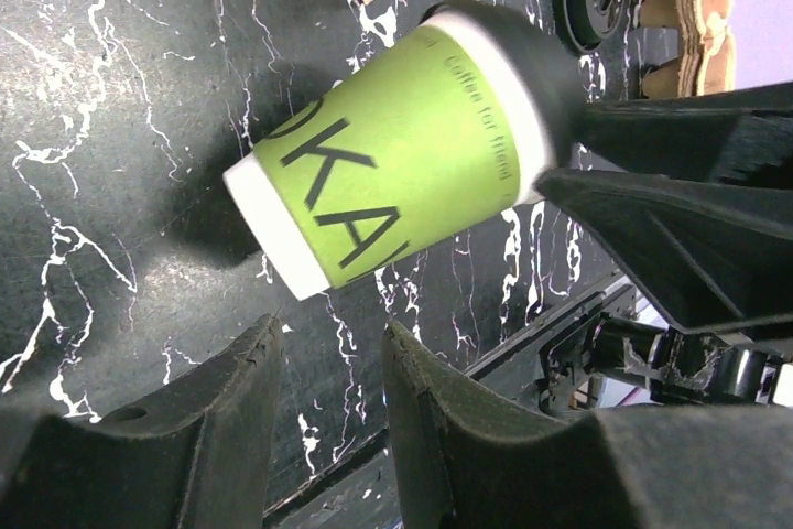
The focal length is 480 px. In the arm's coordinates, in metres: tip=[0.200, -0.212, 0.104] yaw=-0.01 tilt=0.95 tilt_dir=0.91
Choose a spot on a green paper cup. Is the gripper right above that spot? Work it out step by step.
Green paper cup: at (415, 153)
Going straight down, the gripper lands at: (203, 281)
Offset right in the picture ≈ 0.035 m
Offset up in the picture ≈ 0.054 m
Picture right, in the arm's axes = (cos(yaw), sin(yaw)) = (cos(-0.01), sin(-0.01)) = (1.000, -0.010)
Picture up, in the arm's axes = (-sin(yaw), cos(yaw)) = (0.010, 1.000)
Move = offset right · picture right + offset up · picture up = 0.035 · (1.000, -0.010) + 0.054 · (0.010, 1.000) = (0.036, 0.054) m
New position = tip + move = (0.200, -0.212) + (0.036, 0.054) = (0.236, -0.158) m
Distance to move = √(0.036² + 0.054²) = 0.065 m
Lined up (within 0.02 m)? 0.065 ≥ 0.02, so no
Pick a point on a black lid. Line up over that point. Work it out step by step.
Black lid: at (545, 63)
Going straight down, the gripper lands at: (203, 281)
Offset right in the picture ≈ 0.076 m
Offset up in the picture ≈ 0.086 m
Picture right, in the arm's axes = (cos(yaw), sin(yaw)) = (cos(-0.01), sin(-0.01)) = (1.000, -0.010)
Picture up, in the arm's axes = (-sin(yaw), cos(yaw)) = (0.010, 1.000)
Move = offset right · picture right + offset up · picture up = 0.076 · (1.000, -0.010) + 0.086 · (0.010, 1.000) = (0.077, 0.085) m
New position = tip + move = (0.200, -0.212) + (0.077, 0.085) = (0.277, -0.127) m
Distance to move = √(0.077² + 0.085²) = 0.115 m
Lined up before moving (within 0.02 m)? 0.115 ≥ 0.02, so no
